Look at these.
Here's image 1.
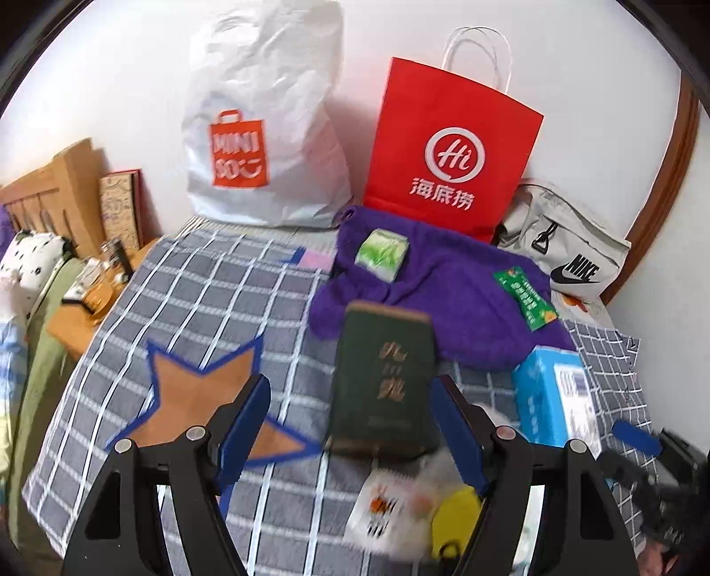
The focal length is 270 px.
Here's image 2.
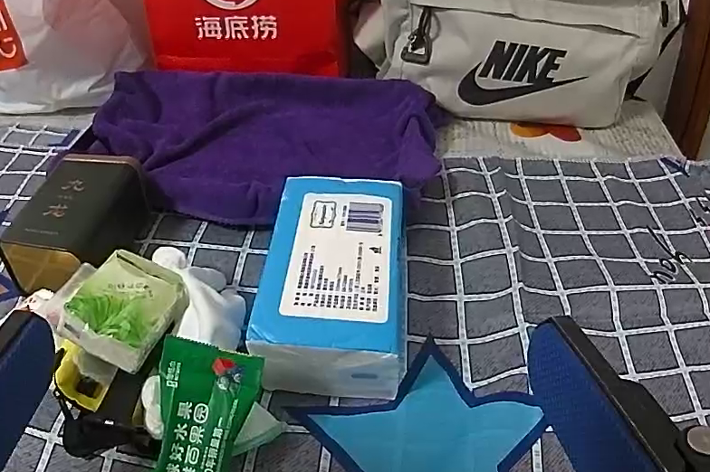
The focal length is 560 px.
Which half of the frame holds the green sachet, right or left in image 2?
left
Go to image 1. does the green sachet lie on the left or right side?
right
